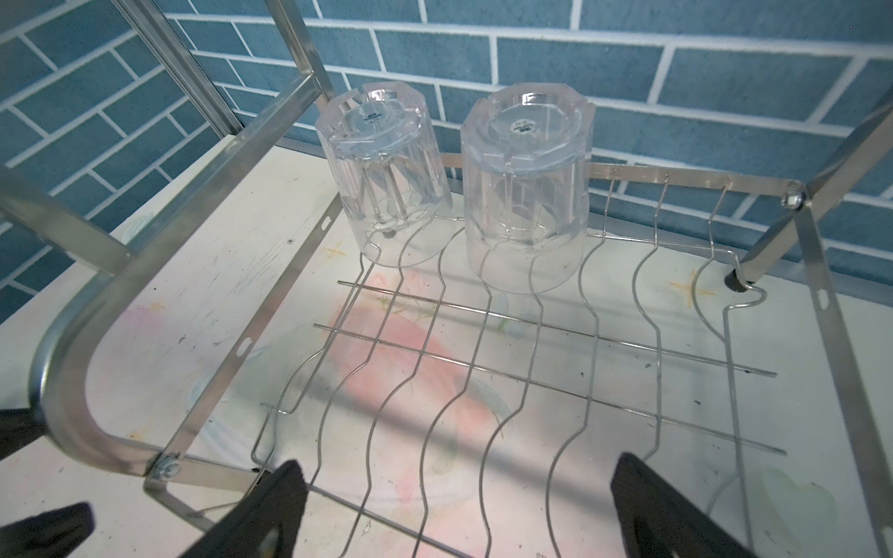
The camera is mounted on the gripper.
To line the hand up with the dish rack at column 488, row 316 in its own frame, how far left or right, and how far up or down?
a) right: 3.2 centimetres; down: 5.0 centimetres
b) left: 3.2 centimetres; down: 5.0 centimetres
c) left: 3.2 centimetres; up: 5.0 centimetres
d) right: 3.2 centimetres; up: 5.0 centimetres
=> a)
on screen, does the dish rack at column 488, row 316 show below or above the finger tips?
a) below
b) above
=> b)
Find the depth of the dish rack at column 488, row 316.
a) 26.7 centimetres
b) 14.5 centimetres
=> a)
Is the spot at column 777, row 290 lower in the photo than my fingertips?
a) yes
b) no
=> b)
